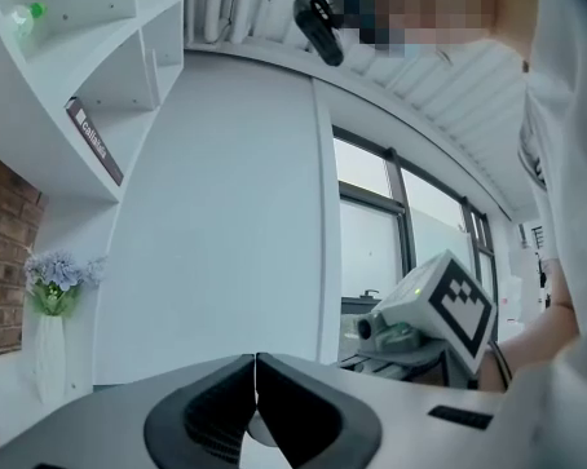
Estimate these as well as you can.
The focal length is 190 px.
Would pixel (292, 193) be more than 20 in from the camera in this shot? Yes
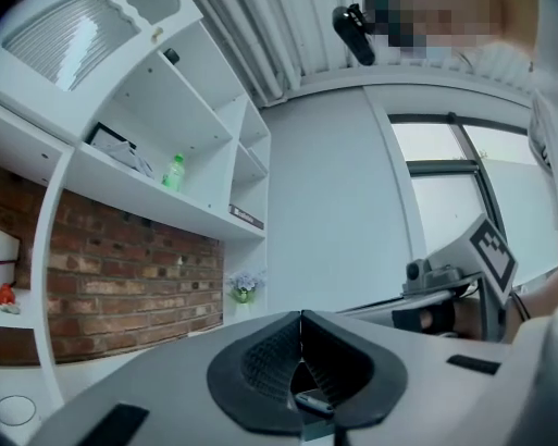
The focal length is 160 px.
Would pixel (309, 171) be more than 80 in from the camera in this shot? No
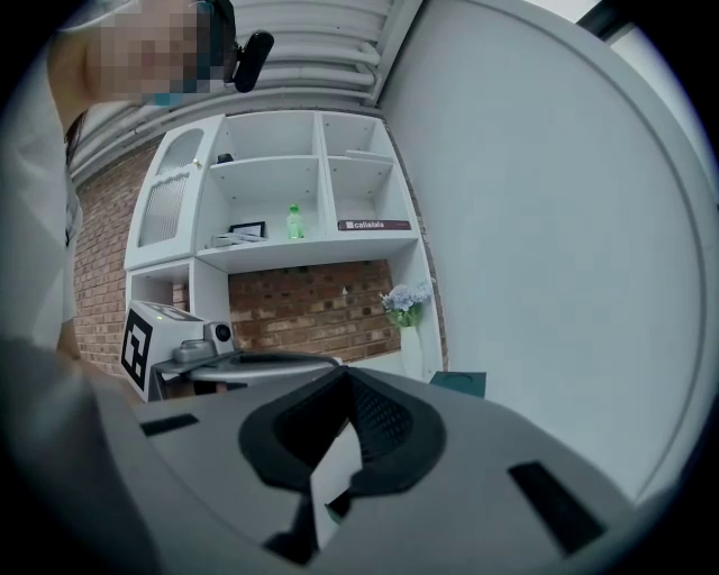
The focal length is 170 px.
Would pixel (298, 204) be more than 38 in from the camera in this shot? No
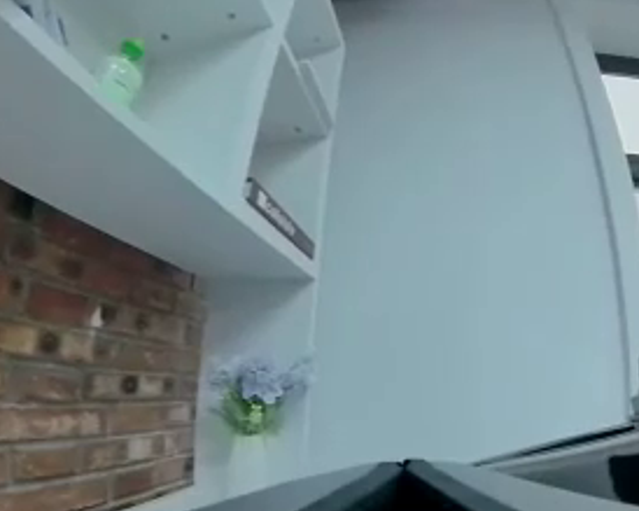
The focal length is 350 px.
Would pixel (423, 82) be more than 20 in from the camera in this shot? Yes
